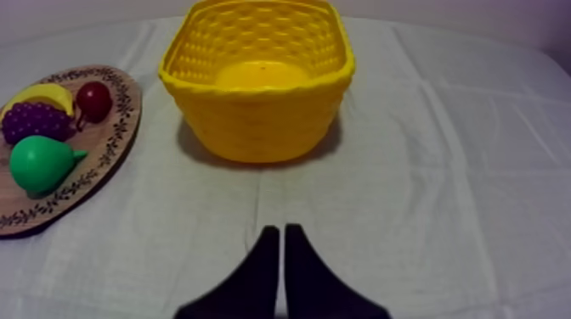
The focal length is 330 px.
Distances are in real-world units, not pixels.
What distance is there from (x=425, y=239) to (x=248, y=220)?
0.537ft

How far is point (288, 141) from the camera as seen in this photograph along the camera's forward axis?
30.6 centimetres

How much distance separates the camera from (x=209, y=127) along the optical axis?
0.947 ft

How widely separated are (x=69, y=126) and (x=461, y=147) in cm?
49.1

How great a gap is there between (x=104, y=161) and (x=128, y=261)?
123mm

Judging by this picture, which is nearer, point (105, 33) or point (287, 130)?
point (287, 130)

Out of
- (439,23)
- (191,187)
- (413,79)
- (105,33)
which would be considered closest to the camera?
(191,187)

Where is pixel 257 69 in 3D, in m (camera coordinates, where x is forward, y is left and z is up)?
(0.446, 0.051, 0.127)

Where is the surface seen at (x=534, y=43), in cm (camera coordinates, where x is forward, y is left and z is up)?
(60.7, -57.9, 28.4)

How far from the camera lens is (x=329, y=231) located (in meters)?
0.288

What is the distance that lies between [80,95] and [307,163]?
0.961 feet

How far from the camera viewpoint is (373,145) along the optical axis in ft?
1.191

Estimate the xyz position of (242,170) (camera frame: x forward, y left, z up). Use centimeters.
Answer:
(33.0, 5.2, -0.9)

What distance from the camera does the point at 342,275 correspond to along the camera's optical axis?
0.258 metres

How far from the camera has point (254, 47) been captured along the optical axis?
1.455ft

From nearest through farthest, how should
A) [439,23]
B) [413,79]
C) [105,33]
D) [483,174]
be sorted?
[483,174] < [413,79] < [105,33] < [439,23]

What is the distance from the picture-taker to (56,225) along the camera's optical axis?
0.265 metres

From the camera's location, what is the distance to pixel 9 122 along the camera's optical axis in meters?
0.300

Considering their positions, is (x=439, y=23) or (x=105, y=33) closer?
(x=105, y=33)

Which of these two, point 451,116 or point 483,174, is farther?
point 451,116

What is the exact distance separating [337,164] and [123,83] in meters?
0.310

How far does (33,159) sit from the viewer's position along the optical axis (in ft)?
0.847

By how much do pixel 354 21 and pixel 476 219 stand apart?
1.434ft
